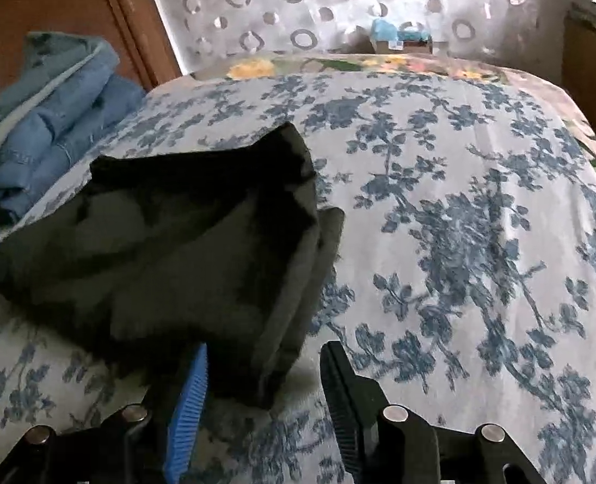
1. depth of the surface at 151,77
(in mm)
Close to 1185 mm.
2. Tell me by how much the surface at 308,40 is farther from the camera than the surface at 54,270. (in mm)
Roughly 1575 mm farther from the camera.
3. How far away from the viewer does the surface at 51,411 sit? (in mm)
The surface at 51,411 sits about 131 mm away.
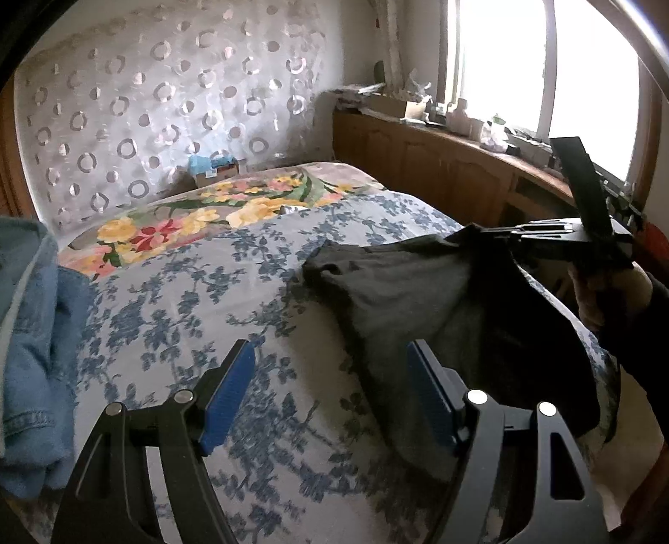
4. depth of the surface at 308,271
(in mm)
Close to 256 mm.
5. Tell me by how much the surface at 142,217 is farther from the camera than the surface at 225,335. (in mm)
Roughly 687 mm farther from the camera.
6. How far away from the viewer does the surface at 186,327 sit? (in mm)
The surface at 186,327 sits about 211 mm away.
